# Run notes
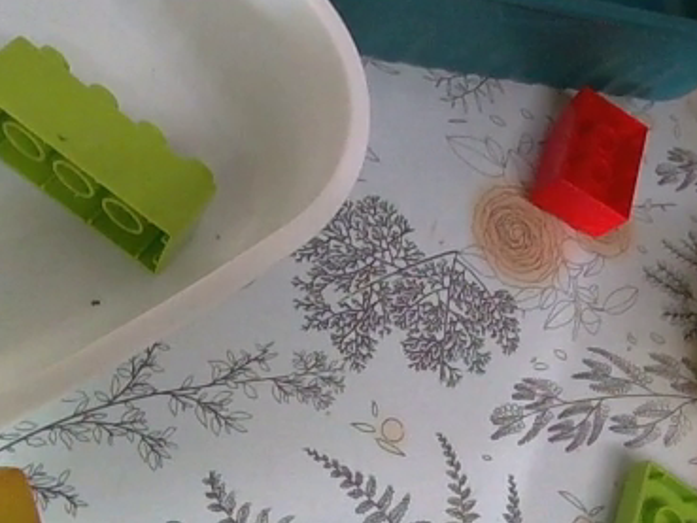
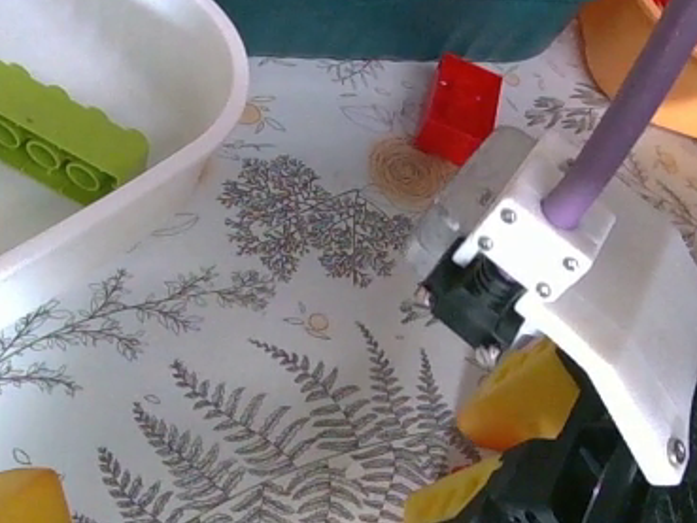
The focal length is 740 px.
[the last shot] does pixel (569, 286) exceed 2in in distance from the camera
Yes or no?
Yes.

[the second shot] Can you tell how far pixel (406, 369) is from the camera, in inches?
11.4

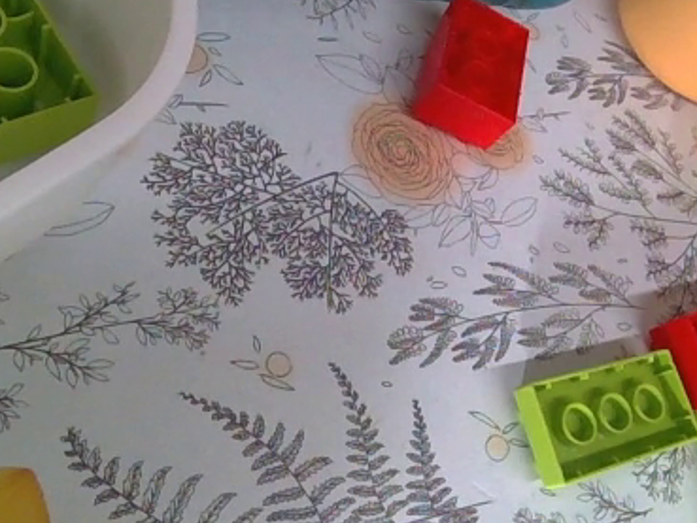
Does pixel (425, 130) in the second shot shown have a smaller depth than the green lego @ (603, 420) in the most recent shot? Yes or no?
No.

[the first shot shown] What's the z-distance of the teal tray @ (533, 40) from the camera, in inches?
9.9

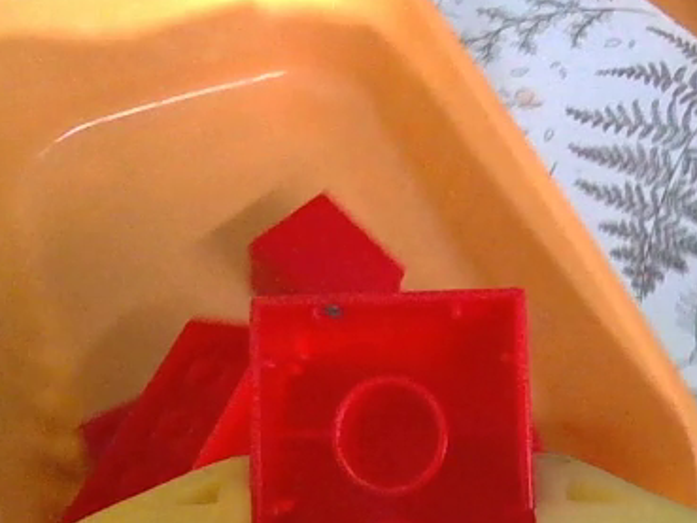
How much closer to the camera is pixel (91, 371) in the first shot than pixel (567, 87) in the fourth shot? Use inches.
6.9

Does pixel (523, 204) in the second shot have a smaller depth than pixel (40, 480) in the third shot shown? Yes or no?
Yes.

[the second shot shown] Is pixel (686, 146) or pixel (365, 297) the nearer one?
pixel (365, 297)

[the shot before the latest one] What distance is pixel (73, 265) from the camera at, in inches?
7.8

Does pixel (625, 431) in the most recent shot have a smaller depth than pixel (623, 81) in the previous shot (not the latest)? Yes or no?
Yes.

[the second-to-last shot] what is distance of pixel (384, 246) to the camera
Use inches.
9.4

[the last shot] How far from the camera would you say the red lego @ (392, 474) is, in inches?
3.0

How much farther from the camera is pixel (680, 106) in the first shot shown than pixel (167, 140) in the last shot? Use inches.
2.0

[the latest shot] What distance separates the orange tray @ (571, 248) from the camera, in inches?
7.9

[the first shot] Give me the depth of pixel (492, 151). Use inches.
11.0

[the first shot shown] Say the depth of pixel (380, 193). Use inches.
10.0

